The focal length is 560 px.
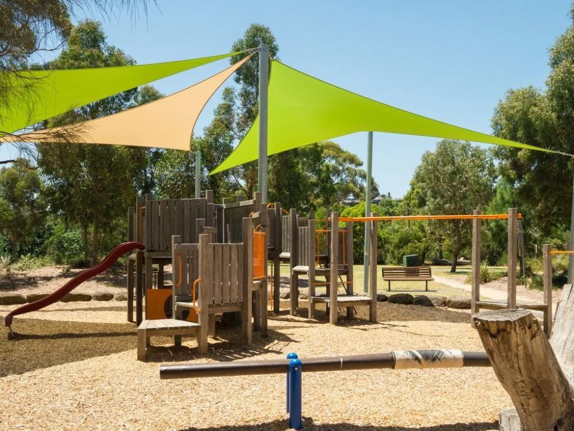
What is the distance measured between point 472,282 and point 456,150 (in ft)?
88.9

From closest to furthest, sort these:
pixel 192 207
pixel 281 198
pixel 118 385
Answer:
pixel 118 385, pixel 192 207, pixel 281 198

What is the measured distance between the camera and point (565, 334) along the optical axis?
3.02 metres

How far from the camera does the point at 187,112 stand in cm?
1133

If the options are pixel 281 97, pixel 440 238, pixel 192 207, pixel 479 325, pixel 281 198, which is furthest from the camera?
pixel 440 238

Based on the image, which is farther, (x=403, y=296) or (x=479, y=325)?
(x=403, y=296)

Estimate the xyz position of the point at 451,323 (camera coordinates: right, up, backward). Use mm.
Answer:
(2518, -1658, -8594)

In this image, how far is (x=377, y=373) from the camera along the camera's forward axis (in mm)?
5258

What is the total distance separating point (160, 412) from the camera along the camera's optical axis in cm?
402

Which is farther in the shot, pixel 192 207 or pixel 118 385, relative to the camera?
pixel 192 207

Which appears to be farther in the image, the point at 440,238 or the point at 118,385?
the point at 440,238

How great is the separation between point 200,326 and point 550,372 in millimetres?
4243

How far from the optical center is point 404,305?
1109 centimetres

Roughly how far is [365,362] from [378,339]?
3673 millimetres

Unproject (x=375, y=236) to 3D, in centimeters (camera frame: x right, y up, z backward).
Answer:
(142, -33, -900)

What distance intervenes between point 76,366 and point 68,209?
42.0 ft

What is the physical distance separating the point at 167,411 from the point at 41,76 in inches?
210

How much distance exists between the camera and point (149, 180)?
24719mm

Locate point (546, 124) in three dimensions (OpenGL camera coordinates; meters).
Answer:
(7.29, 2.57, -15.77)

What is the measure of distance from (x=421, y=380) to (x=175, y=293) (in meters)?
3.33

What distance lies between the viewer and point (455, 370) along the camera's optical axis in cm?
532

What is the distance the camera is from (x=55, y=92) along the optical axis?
8.83m

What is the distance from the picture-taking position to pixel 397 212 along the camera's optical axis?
144ft
